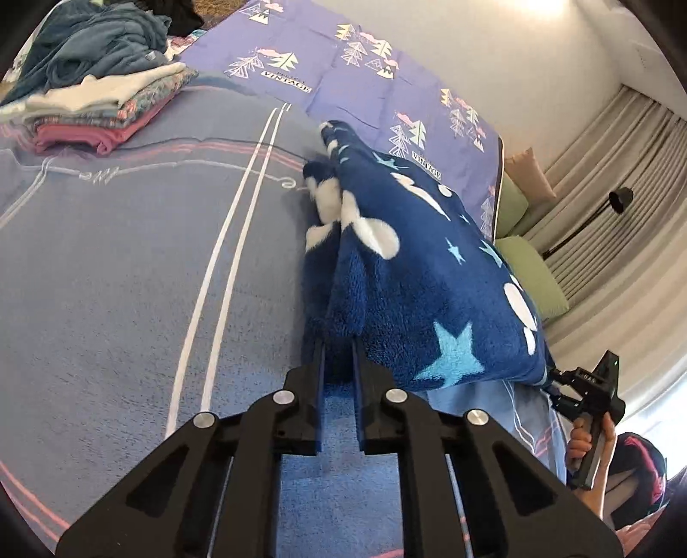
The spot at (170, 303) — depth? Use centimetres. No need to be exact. 11 cm.
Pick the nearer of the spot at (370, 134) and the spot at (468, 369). The spot at (468, 369).
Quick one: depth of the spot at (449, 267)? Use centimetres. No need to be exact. 17 cm.
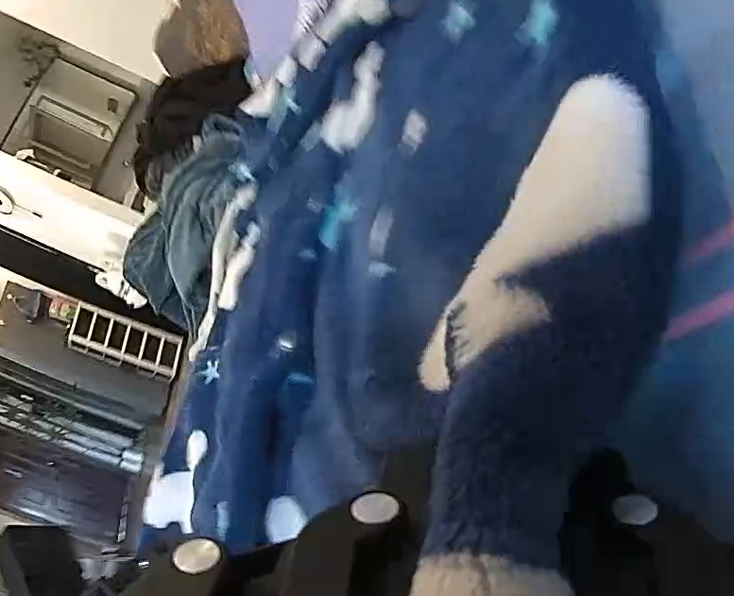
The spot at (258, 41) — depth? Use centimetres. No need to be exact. 130 cm.
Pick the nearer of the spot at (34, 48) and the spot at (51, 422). The spot at (34, 48).
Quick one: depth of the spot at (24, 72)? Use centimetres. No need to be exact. 341 cm.
